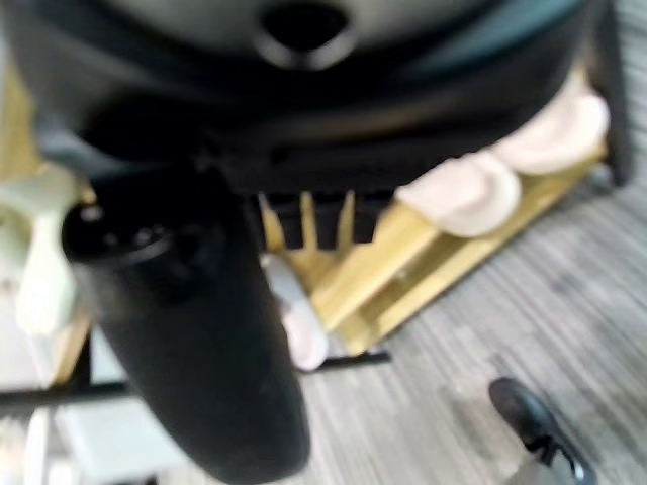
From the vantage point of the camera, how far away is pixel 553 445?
0.480 m

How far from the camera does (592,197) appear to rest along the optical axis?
55.7cm

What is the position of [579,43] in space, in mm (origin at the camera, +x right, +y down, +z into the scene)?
(40, -33, 47)

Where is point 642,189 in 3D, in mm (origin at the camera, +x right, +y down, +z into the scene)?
(539, -107, 508)

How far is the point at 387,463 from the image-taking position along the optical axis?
76.3cm

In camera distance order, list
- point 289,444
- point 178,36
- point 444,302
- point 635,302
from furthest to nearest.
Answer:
1. point 444,302
2. point 635,302
3. point 289,444
4. point 178,36

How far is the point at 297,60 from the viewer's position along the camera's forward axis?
42mm

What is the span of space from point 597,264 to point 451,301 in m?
0.266

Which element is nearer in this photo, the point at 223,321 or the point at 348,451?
the point at 223,321

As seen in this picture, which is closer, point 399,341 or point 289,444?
point 289,444

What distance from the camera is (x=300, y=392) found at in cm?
8.6

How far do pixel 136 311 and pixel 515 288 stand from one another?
0.713 metres

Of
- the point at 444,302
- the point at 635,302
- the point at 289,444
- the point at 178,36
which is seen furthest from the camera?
the point at 444,302

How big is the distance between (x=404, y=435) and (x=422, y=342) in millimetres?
233

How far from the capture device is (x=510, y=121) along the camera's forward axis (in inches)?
2.01

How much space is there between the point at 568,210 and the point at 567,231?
0.133 feet

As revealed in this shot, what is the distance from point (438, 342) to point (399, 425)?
23.7 centimetres

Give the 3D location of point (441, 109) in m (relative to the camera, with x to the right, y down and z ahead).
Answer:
(0.018, -0.022, 0.047)

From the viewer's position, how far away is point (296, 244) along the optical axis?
0.500 ft

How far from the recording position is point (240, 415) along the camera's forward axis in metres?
0.070

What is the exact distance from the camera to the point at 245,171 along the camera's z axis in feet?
0.187

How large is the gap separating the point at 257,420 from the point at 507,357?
68.6 cm
